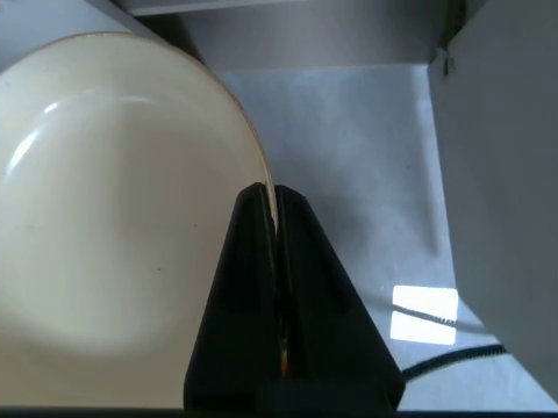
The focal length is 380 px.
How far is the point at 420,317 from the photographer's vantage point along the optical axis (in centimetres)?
81.6

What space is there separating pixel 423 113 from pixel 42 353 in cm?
75.1

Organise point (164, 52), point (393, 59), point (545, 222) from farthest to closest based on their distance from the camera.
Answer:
point (393, 59), point (545, 222), point (164, 52)

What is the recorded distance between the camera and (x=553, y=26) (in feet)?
0.842

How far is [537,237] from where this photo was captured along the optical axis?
331 millimetres

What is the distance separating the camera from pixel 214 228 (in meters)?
0.149

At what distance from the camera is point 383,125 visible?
30.27 inches

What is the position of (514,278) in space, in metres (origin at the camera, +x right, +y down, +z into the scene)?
(0.227, 0.067, 0.392)

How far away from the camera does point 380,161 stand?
30.59 inches

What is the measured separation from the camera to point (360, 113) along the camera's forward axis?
30.44 inches

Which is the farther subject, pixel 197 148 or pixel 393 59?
pixel 393 59

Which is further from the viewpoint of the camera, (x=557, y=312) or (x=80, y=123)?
(x=557, y=312)

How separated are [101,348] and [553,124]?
0.310 metres

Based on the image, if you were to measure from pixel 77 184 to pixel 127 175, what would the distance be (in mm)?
23

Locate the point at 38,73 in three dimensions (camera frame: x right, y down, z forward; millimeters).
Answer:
(-96, -54, 142)

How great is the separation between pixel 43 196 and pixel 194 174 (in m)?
0.068

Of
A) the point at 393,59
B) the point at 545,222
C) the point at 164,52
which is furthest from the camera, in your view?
the point at 393,59

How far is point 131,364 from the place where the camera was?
142 millimetres

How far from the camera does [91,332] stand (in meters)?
0.148

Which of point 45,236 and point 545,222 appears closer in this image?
point 45,236

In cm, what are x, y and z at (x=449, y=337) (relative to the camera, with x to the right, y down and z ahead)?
(34.2, 26.1, 80.6)

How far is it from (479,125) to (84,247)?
0.396 metres

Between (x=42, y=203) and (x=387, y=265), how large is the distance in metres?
0.731
